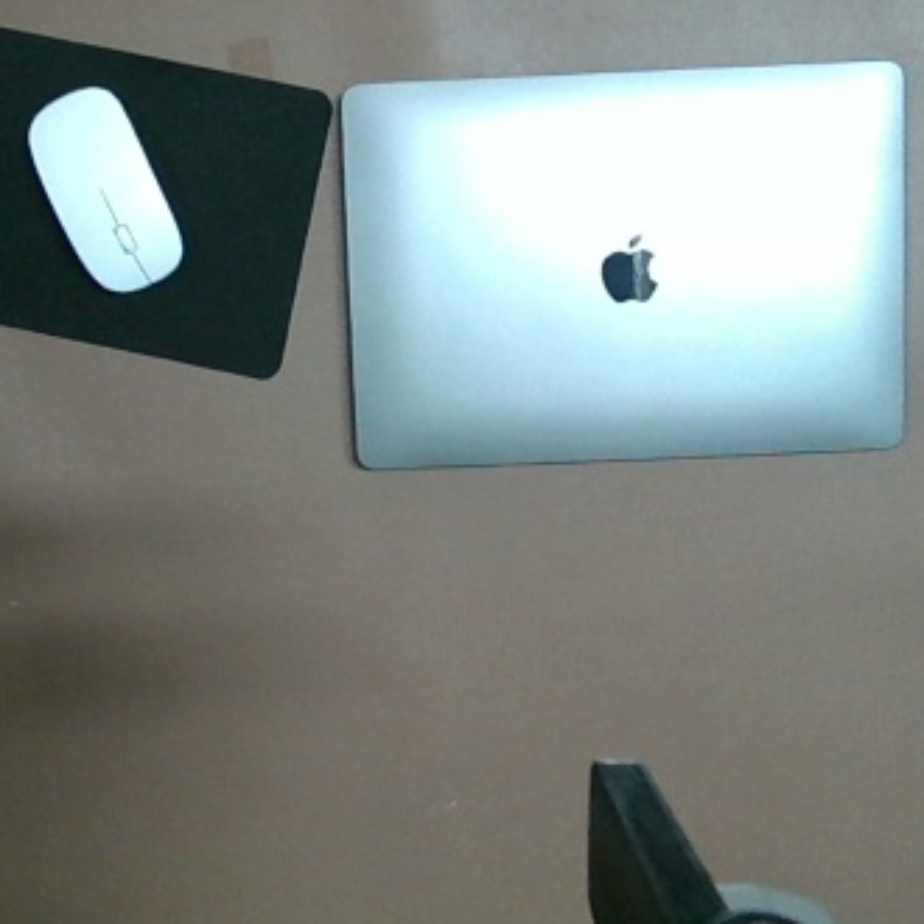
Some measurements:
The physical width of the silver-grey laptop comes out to 21.0 centimeters.
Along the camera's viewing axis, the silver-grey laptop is 59.0 centimeters out.
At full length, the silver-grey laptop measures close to 30.1 centimeters.
